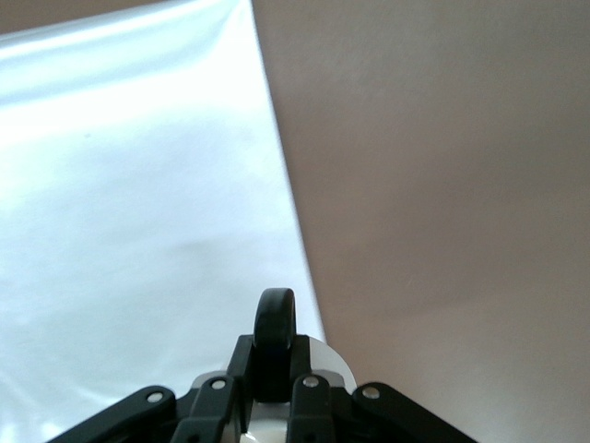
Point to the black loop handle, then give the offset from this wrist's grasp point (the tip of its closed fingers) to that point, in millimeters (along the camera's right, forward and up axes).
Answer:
(275,342), offset (2, -23, 12)

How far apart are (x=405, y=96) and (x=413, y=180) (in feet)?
0.227

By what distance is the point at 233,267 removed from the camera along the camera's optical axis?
1.068 feet

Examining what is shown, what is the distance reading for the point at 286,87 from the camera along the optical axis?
0.277 meters

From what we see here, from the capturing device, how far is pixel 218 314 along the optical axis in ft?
1.120

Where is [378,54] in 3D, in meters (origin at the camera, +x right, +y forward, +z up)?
(0.062, 0.271, 0.128)

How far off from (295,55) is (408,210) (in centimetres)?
15.9

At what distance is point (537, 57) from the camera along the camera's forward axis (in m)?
0.275

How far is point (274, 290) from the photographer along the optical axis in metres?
0.167

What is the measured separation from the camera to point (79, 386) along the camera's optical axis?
36.1 cm

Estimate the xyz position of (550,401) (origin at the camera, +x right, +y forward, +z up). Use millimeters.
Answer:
(283, 394, -198)

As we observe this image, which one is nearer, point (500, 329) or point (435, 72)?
point (435, 72)

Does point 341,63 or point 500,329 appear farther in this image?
point 500,329

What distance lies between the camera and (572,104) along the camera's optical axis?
0.944 ft

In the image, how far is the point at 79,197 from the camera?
0.298 meters

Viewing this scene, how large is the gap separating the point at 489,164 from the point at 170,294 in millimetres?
308

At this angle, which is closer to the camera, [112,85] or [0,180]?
[112,85]

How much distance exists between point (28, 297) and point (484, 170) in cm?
42.5
